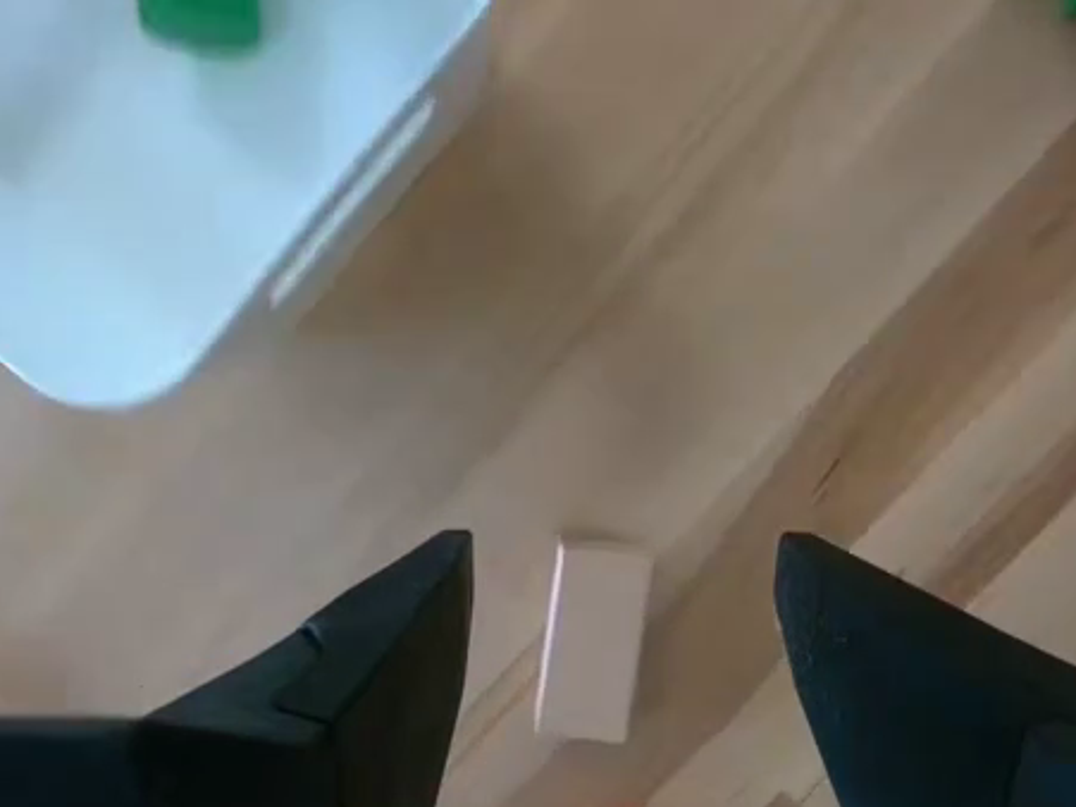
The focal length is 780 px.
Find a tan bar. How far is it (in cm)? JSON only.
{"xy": [592, 638], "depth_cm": 24.4}
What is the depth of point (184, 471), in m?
0.24
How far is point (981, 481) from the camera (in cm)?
25.1
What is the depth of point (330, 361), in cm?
23.7
